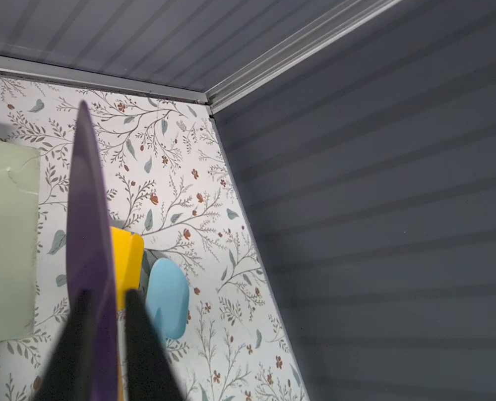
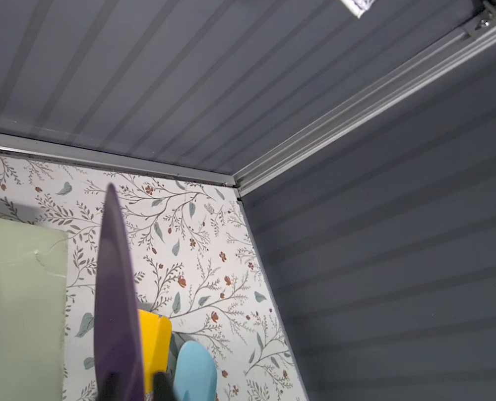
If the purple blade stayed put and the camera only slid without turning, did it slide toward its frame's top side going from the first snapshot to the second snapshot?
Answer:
Yes
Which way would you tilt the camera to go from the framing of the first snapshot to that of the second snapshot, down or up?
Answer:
Up
